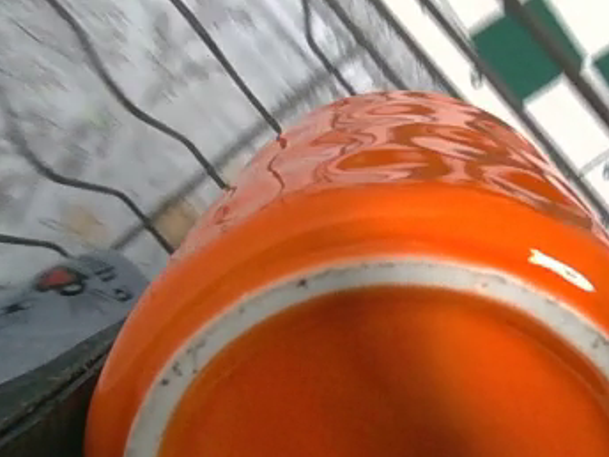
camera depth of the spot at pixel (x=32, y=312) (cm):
32.0
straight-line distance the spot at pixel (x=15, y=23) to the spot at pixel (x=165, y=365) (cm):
27.8
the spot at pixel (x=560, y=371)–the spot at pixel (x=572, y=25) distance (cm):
26.2
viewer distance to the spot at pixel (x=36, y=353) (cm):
31.7
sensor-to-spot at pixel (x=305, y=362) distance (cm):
8.1
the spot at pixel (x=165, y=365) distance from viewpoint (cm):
8.7
